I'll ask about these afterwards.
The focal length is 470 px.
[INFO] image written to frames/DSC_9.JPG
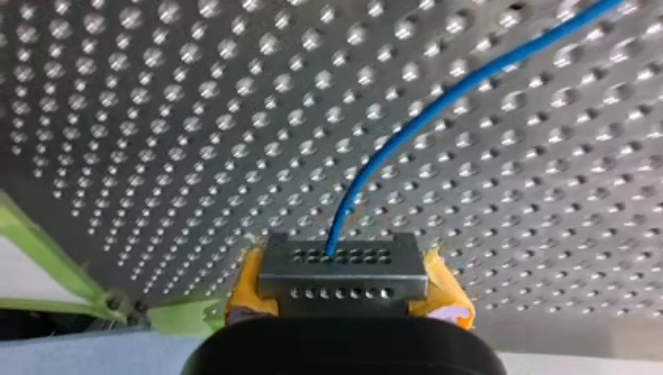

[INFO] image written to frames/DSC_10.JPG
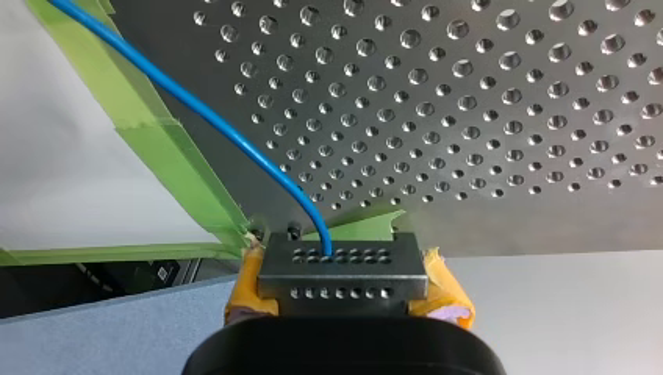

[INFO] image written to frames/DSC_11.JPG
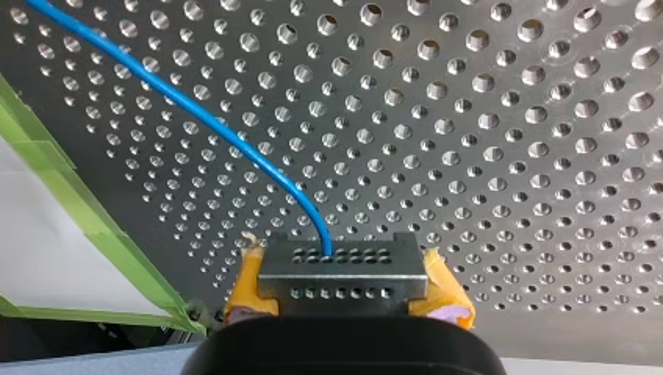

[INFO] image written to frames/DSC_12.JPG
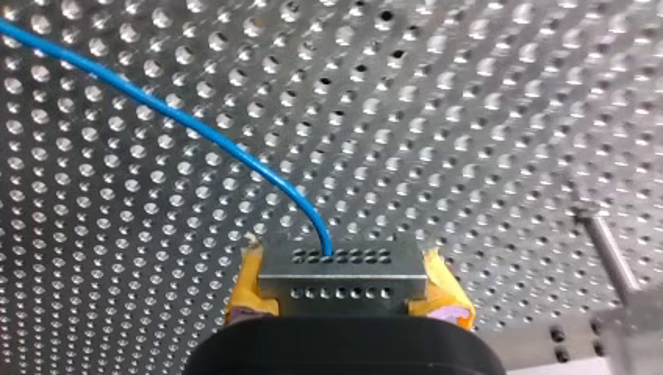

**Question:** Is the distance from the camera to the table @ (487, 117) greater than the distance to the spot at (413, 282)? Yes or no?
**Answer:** Yes.

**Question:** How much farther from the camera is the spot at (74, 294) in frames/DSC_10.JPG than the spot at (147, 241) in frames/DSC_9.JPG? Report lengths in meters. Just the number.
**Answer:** 0.444

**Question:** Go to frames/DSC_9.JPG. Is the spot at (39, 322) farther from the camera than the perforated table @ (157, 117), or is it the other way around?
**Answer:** spot at (39, 322)

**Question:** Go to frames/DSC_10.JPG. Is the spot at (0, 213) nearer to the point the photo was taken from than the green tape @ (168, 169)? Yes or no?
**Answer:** No.

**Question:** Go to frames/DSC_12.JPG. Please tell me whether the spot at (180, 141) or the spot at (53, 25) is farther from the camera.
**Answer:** spot at (180, 141)

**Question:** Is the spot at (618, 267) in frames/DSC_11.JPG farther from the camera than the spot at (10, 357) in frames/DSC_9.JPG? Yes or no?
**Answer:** No.

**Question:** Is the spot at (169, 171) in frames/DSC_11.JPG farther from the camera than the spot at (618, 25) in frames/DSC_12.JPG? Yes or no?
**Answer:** Yes.

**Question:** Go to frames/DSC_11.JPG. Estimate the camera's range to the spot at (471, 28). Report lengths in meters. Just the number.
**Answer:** 0.192

